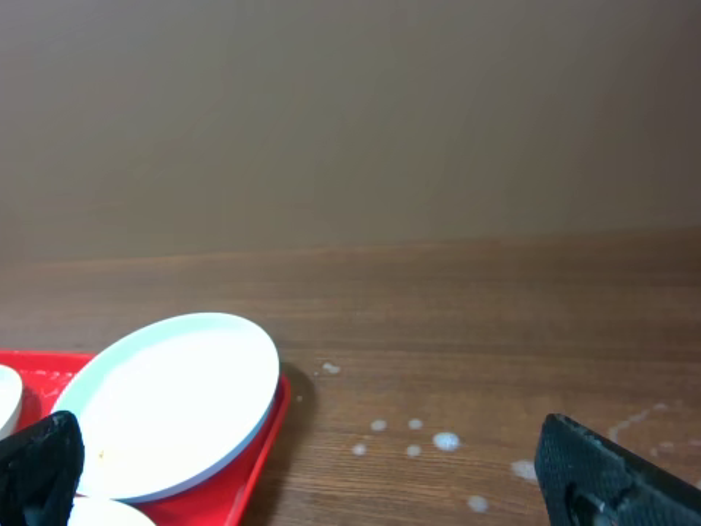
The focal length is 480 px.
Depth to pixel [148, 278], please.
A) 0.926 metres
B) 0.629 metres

B)

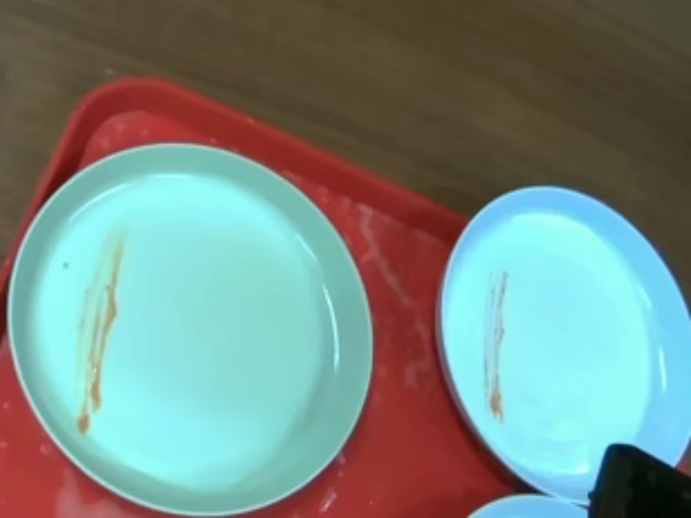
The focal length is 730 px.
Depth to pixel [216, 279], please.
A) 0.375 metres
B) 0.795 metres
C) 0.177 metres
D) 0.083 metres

A)

